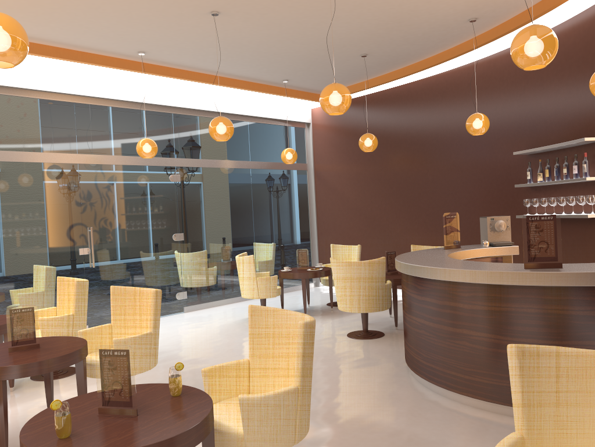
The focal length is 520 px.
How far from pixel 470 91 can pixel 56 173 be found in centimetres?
635

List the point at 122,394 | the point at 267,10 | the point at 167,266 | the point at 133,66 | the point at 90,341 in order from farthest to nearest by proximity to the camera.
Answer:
the point at 167,266 → the point at 133,66 → the point at 267,10 → the point at 90,341 → the point at 122,394

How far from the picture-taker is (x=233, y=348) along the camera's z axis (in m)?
6.25

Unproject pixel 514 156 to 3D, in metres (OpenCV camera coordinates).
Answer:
(3.11, -0.95, 7.39)

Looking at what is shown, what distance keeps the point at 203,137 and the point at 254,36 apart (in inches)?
105

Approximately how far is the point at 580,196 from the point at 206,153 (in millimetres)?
5937

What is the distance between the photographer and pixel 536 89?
695cm

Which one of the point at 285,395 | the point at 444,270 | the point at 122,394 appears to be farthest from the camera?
the point at 444,270

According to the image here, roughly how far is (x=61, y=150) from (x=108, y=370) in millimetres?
5854

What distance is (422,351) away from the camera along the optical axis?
4526 mm

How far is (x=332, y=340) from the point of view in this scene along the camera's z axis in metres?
6.39

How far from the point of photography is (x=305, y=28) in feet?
22.1

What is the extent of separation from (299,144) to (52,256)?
541cm

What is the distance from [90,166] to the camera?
25.4 ft

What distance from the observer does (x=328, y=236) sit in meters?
10.8

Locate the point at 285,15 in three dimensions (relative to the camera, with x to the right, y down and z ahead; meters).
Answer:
(-0.14, -2.52, 6.26)

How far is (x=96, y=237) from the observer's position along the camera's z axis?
7.78 meters

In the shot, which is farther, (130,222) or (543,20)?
(130,222)

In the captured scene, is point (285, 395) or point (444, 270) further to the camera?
point (444, 270)

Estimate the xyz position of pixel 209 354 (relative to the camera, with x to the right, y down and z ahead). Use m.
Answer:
(-1.03, 1.54, 6.04)

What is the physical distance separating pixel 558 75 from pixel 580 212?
1.78 meters

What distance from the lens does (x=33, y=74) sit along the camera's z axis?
23.4ft
